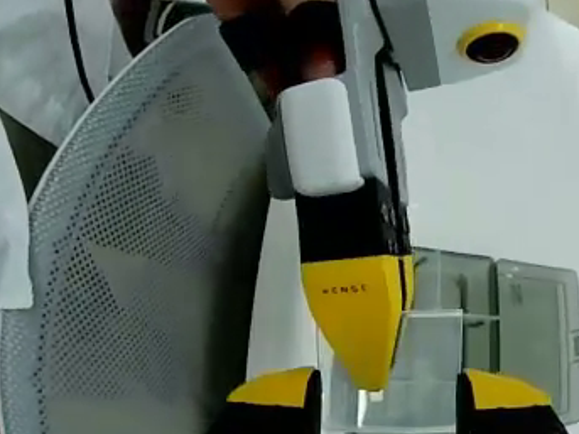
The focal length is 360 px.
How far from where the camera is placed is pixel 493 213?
0.330 m

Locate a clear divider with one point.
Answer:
(429, 368)

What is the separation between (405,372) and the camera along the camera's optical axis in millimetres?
266

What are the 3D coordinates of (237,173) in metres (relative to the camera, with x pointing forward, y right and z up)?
(0.298, -0.045, 0.036)

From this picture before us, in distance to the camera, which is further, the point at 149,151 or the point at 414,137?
the point at 414,137

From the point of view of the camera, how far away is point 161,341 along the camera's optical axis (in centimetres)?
22.7

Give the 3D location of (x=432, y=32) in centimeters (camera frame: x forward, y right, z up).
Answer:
(10.9, 4.8, 6.8)

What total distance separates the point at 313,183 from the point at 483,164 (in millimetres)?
331

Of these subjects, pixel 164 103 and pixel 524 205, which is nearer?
pixel 164 103

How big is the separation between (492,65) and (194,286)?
238 mm

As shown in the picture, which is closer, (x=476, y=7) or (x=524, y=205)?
(x=476, y=7)

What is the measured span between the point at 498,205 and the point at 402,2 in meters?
0.309

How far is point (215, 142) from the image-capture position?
26.7 cm

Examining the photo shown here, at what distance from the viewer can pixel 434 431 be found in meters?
0.243

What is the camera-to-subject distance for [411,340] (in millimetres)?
277

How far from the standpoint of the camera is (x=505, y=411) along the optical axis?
6.9 centimetres

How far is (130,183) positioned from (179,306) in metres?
0.092

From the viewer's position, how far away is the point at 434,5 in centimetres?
9.5
